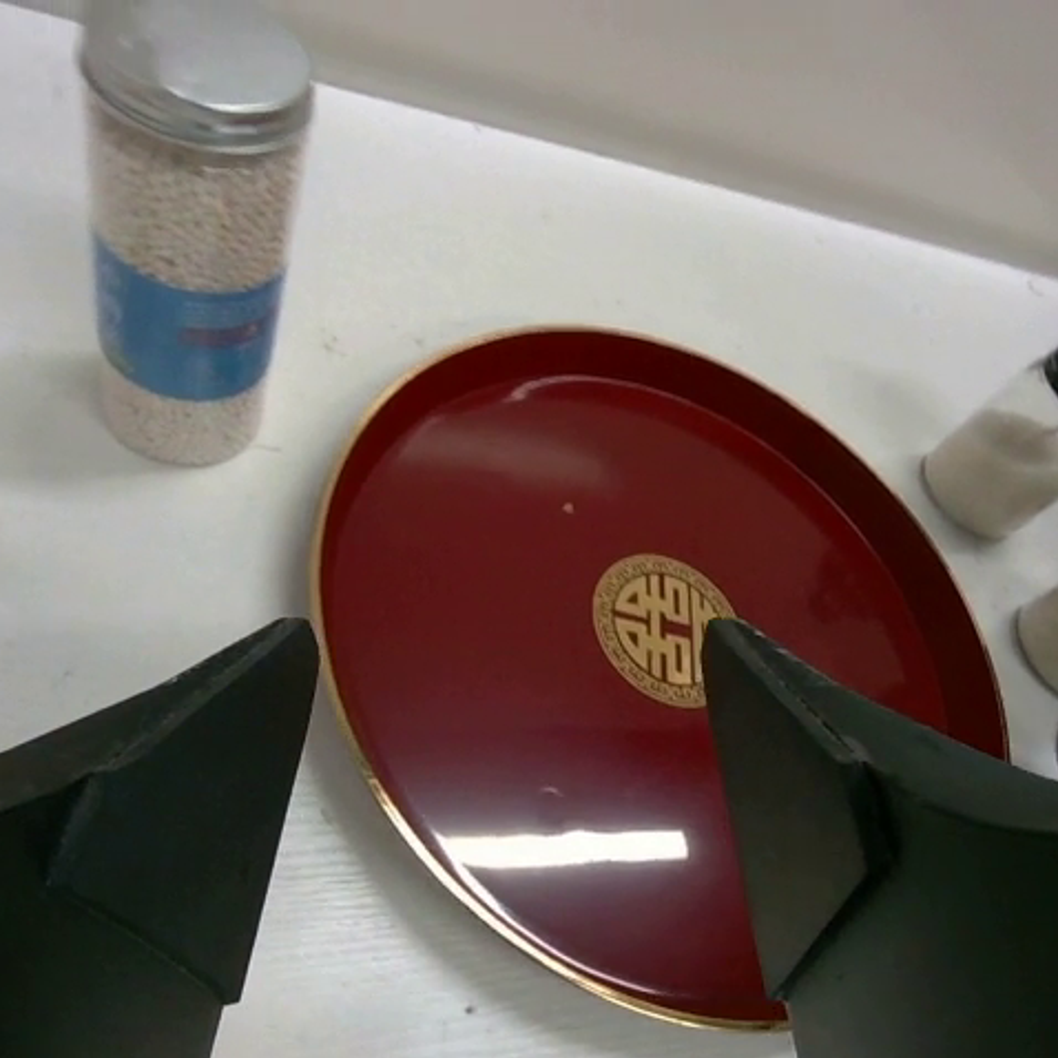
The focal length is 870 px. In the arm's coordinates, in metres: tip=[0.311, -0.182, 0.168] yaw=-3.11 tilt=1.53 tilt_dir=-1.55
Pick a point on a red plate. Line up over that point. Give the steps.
Red plate: at (561, 496)
Going straight down, the gripper lands at: (334, 883)
Gap right in the picture: about 0.074 m
Gap up in the picture: about 0.169 m
Picture right, in the arm's axes = (cos(yaw), sin(yaw)) = (cos(-3.11), sin(-3.11)) = (-1.000, -0.032)
Picture up, in the arm's axes = (-sin(yaw), cos(yaw)) = (0.032, -1.000)
Move = gap right * picture right + gap up * picture up = 0.074 * (-1.000, -0.032) + 0.169 * (0.032, -1.000) = (-0.069, -0.171) m
Goal = tip + move = (0.311, -0.182) + (-0.069, -0.171) = (0.242, -0.353) m
Length of the move = sqrt((-0.069)^2 + (-0.171)^2) = 0.184 m
Already lined up (within 0.02 m)? 0.184 >= 0.02, so no
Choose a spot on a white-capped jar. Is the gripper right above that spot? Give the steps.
White-capped jar: at (198, 83)
Going straight down, the gripper lands at: (334, 883)
Gap right in the picture: about -0.084 m
Gap up in the picture: about 0.146 m
Picture right, in the arm's axes = (cos(yaw), sin(yaw)) = (cos(-3.11), sin(-3.11)) = (-1.000, -0.032)
Picture up, in the arm's axes = (-sin(yaw), cos(yaw)) = (0.032, -1.000)
Move = gap right * picture right + gap up * picture up = -0.084 * (-1.000, -0.032) + 0.146 * (0.032, -1.000) = (0.089, -0.143) m
Goal = tip + move = (0.311, -0.182) + (0.089, -0.143) = (0.400, -0.325) m
Length of the move = sqrt(0.089^2 + (-0.143)^2) = 0.168 m
Lined up (within 0.02 m)? 0.168 >= 0.02, so no
